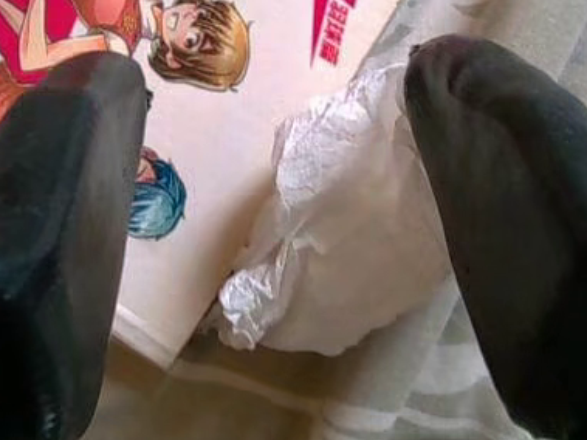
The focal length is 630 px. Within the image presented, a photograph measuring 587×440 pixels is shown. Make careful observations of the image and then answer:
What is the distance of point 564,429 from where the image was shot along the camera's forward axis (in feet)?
0.226

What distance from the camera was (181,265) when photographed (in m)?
0.120

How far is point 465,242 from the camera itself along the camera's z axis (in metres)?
0.087

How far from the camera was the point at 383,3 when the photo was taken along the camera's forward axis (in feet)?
0.418

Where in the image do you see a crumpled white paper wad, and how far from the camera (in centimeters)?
(333, 231), 11.2 centimeters

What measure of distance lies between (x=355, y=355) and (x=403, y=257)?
2.5cm

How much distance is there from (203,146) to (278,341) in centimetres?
4.0

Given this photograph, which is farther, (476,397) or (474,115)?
(476,397)

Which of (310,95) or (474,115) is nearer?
(474,115)

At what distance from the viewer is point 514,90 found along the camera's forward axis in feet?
0.235

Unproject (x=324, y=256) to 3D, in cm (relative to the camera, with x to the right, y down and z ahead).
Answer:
(0.5, 0.6, 11.3)

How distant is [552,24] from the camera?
0.447ft

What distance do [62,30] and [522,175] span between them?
0.316 ft

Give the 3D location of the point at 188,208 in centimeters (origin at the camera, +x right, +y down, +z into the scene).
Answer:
(-2.1, -0.2, 12.0)

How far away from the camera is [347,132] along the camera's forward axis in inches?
4.48

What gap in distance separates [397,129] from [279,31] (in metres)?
0.033

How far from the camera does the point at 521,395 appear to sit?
74 mm
